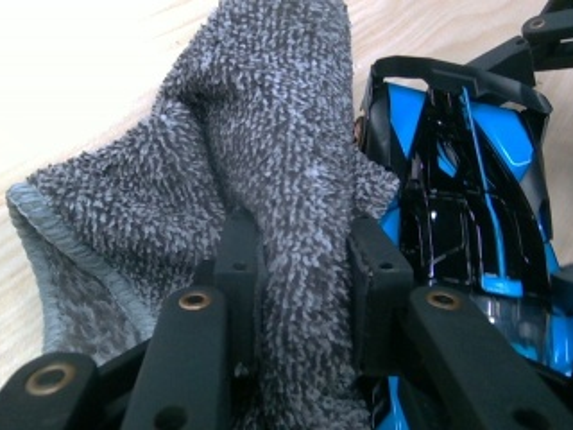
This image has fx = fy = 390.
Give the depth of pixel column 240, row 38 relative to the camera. 9.9 centimeters
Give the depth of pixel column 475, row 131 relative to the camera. 14.2 centimeters
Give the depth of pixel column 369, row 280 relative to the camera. 7.3 centimeters
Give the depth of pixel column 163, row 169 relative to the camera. 10.2 centimeters
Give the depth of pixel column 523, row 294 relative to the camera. 12.1 centimeters
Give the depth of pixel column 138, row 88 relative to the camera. 16.1 centimeters
